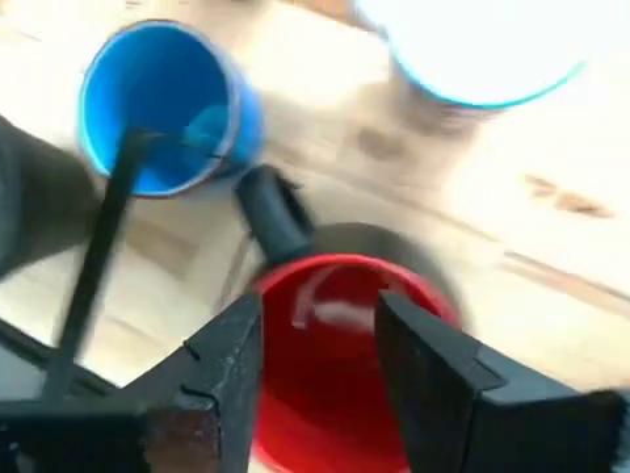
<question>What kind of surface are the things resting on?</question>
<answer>They are resting on a light wooden surface with darker brown markings.</answer>
<question>How far from the camera would you say the spot at pixel (319, 87) is? Measure in metres. Just the number.</question>
<answer>0.294</answer>
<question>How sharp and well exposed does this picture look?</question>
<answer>Blurry, with an overexposed upper right</answer>
<question>Determine whether the blue mug located at (162, 107) or the spot at pixel (523, 88) is closer to the camera.</question>
<answer>spot at pixel (523, 88)</answer>
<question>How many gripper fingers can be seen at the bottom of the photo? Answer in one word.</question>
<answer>Two</answer>
